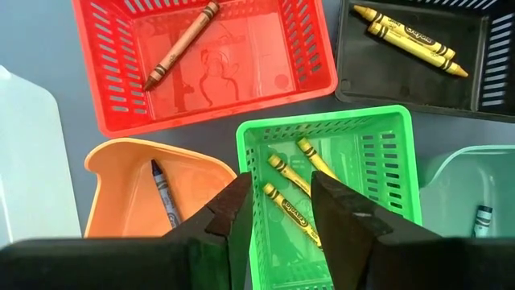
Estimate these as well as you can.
In the camera's frame, moving the green tray at x=360, y=138 to where the orange tray at x=127, y=214 is takes 19.0 cm to the left, 6.2 cm down and 0.8 cm back.
With respect to the orange tray at x=127, y=214, the red tray at x=256, y=64 is positioned to the right in the frame.
Direction to move the gripper sideways, away from the yellow crayon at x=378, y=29: left.
The way the orange tray at x=127, y=214 must go, vertically in the frame, to land at the red tray at x=256, y=64 is up.
